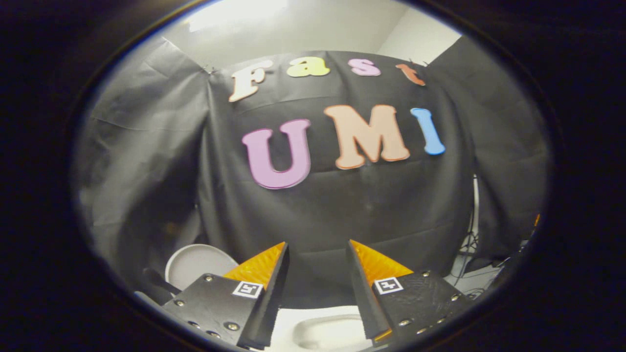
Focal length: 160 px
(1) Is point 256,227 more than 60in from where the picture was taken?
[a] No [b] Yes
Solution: a
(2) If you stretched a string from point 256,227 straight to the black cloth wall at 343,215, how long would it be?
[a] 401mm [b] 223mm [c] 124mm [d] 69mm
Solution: a
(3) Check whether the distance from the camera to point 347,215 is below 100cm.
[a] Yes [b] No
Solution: a
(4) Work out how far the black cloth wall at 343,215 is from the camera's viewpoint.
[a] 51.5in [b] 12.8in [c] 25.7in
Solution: c
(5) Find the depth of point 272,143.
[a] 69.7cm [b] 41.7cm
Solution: a
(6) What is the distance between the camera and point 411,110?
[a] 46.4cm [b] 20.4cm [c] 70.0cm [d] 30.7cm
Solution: c
